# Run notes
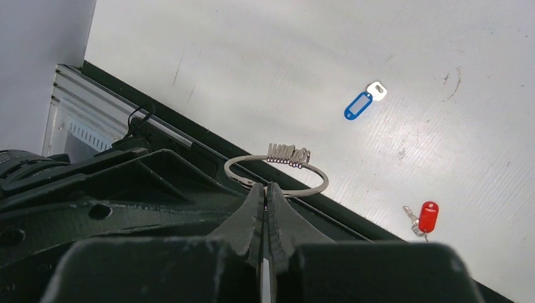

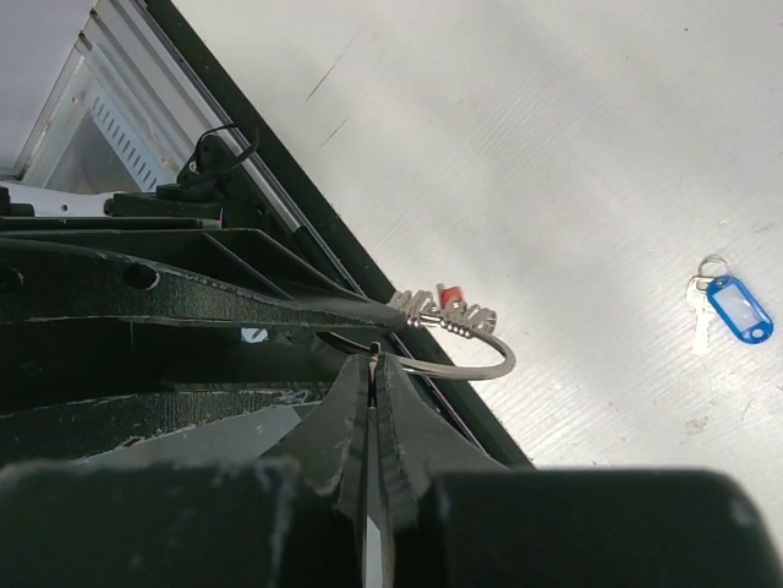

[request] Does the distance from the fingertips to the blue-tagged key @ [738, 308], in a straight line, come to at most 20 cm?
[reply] No
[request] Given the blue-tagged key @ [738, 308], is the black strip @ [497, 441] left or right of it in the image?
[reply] Left
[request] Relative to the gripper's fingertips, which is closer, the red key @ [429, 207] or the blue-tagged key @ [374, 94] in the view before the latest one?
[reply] The blue-tagged key
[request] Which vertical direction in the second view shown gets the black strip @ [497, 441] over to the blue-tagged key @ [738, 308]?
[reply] Up
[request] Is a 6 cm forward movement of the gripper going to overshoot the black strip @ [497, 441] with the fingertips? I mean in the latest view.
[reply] No
